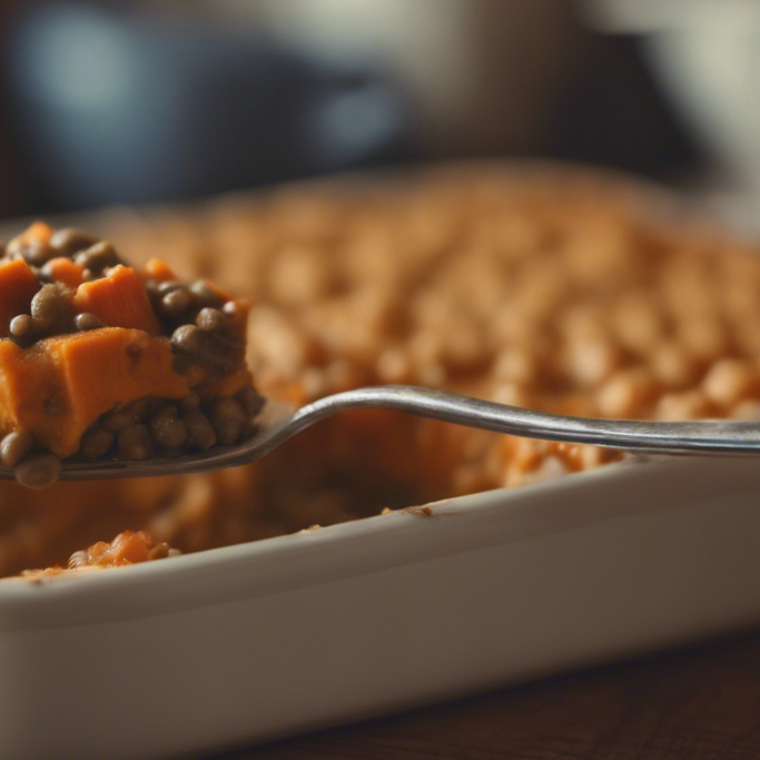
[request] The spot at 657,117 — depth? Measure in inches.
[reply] 30.7
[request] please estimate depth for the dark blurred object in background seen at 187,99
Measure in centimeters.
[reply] 63.5
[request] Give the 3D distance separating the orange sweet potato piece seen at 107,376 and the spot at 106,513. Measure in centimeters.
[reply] 6.9
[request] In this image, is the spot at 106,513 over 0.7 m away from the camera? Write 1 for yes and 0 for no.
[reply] 0
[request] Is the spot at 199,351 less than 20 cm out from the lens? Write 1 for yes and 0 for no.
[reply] 0
